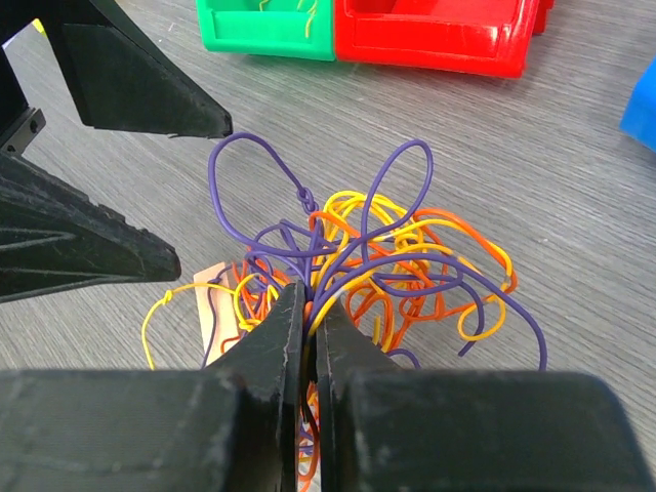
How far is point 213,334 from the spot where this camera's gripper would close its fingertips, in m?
0.14

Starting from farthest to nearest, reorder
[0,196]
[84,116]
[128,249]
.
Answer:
[84,116] > [128,249] > [0,196]

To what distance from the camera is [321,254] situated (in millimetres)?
148

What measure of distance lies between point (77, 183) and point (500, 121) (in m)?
0.35

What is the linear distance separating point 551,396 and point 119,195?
1.262 ft

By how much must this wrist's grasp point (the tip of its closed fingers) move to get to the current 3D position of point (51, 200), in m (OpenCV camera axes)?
(-0.077, -0.031, -0.018)

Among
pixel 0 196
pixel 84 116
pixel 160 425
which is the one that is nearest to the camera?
pixel 160 425

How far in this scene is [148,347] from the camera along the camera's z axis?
297mm

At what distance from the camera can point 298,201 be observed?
0.978 ft

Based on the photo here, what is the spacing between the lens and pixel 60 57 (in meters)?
0.19

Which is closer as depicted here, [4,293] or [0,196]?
[0,196]

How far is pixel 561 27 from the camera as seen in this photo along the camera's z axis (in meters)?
0.28

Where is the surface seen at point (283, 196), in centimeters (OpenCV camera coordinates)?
(-3.1, -3.4, 30.6)

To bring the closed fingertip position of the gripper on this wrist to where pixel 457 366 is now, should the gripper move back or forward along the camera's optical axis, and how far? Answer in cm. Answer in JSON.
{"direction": "forward", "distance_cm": 7.9}

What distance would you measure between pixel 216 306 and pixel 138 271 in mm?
123

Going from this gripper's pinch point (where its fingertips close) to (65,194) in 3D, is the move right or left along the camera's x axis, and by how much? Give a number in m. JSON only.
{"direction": "left", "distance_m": 0.075}

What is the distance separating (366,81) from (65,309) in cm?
28.6

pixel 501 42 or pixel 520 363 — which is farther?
pixel 501 42

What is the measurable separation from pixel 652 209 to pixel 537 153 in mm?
64

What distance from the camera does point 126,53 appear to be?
191 millimetres

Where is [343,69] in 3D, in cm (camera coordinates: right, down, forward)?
(1.2, -13.2, 33.0)

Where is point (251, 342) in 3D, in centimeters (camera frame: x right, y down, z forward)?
(-1.6, 2.1, 9.5)

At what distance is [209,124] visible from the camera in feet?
0.70

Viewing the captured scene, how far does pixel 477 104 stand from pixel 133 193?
0.27 meters

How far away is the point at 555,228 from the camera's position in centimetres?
23.7

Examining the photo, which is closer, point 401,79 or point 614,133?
point 614,133

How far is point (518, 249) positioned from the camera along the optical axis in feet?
0.79
